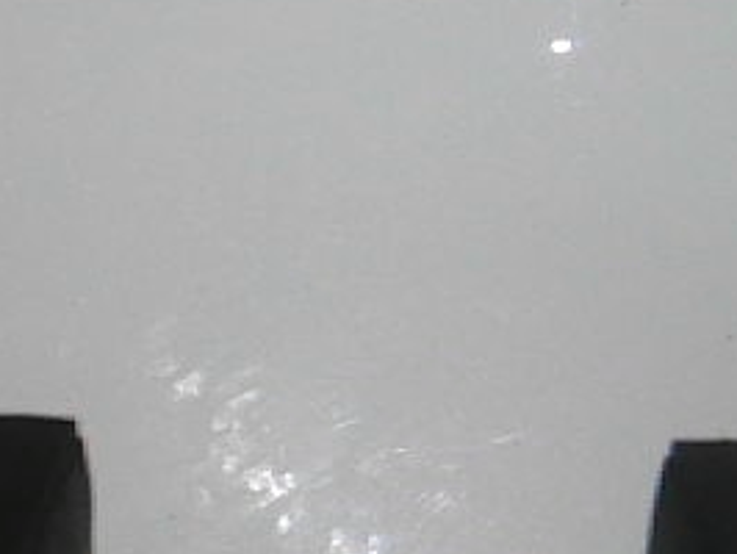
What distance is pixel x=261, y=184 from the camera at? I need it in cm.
approx. 55.3 centimetres
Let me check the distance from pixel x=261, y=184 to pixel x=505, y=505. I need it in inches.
approx. 7.2 inches
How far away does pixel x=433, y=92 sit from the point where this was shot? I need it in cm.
approx. 58.5 centimetres
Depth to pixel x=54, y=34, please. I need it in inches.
approx. 25.2 inches
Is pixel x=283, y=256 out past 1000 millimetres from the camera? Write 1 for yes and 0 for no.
0
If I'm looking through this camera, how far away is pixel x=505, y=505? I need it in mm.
approx. 436 millimetres
